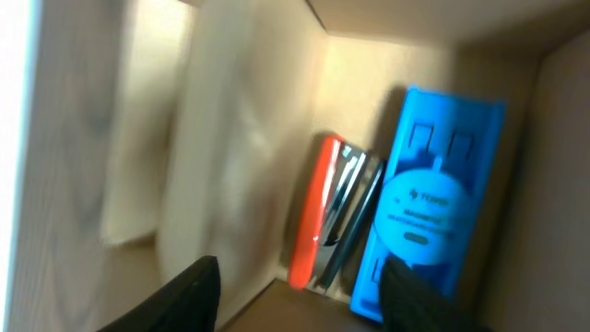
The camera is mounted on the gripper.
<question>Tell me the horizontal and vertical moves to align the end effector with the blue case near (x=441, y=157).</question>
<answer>right: 8.1 cm and up: 0.3 cm</answer>
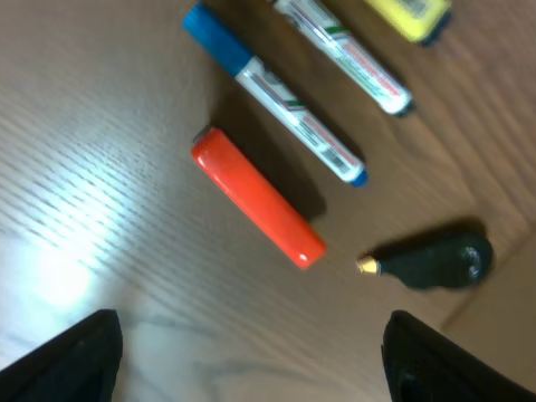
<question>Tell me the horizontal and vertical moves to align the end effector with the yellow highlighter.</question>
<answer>right: 9.2 cm and up: 7.6 cm</answer>
